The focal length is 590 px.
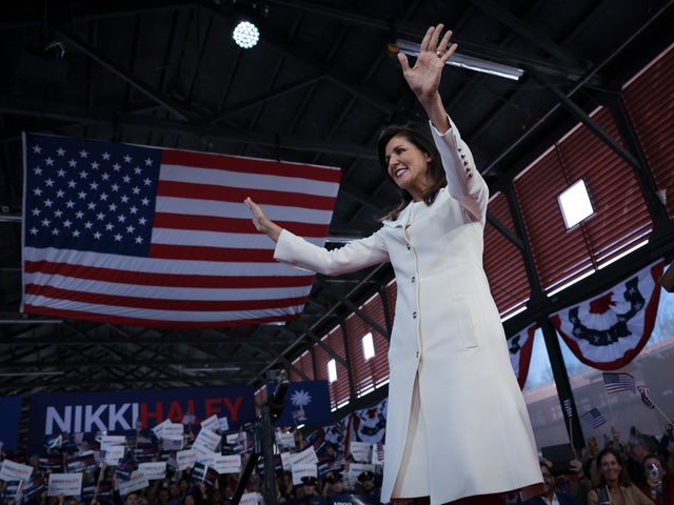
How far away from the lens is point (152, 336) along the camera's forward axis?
1909 cm

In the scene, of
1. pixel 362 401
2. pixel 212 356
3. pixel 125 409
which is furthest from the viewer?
pixel 212 356

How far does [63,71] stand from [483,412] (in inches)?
235

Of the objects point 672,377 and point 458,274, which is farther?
point 672,377

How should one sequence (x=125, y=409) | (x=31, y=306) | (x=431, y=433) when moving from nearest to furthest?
(x=431, y=433), (x=31, y=306), (x=125, y=409)

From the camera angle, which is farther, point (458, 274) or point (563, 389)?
point (563, 389)

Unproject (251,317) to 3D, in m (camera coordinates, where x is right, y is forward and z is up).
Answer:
(-1.01, 6.90, -0.76)

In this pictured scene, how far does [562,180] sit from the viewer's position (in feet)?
27.0

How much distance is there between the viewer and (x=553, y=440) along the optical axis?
8.37 m

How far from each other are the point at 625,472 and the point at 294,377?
14688 millimetres

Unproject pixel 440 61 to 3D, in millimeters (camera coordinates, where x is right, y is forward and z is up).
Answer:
(227, 1282, 418)

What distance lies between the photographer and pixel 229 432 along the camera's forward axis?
852 centimetres

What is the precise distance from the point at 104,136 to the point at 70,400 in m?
4.50

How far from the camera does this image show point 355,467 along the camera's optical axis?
25.7ft

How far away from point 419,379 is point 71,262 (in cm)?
551

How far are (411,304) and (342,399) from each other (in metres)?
14.2

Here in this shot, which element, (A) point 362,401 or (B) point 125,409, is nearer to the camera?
(B) point 125,409

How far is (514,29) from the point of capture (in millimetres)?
6973

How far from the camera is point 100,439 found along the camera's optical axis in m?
8.31

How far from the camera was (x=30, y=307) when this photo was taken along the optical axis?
233 inches

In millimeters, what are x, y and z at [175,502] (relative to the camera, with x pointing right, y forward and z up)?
(-1862, 6753, -2881)

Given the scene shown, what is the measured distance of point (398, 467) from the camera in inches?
47.1

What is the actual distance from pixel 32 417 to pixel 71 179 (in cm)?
430
